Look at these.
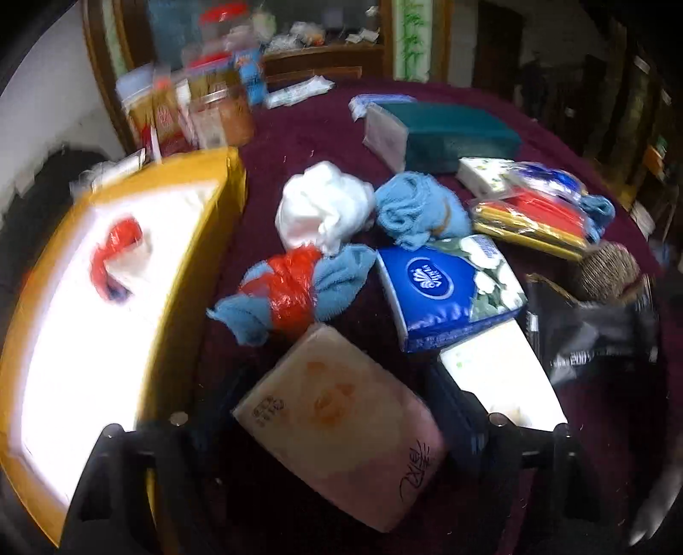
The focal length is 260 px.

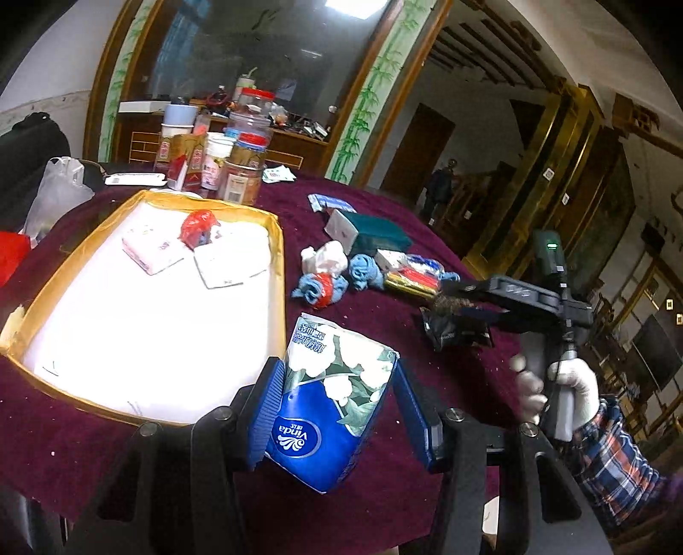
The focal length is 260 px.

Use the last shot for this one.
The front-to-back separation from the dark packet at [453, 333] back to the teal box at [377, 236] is 0.111 meters.
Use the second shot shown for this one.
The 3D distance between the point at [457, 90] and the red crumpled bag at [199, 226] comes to 5.514 meters.
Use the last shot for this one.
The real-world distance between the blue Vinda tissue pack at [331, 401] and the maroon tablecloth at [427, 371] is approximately 0.218 meters.
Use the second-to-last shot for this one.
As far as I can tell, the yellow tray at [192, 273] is 0.122 meters from the camera.
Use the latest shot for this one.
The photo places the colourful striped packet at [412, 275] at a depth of 0.390 meters.
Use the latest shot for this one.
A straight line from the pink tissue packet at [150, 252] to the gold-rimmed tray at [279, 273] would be 0.150 meters long.
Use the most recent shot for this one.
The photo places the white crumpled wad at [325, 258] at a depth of 0.311 meters.
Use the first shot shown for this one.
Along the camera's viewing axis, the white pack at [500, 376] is 0.098 meters out.
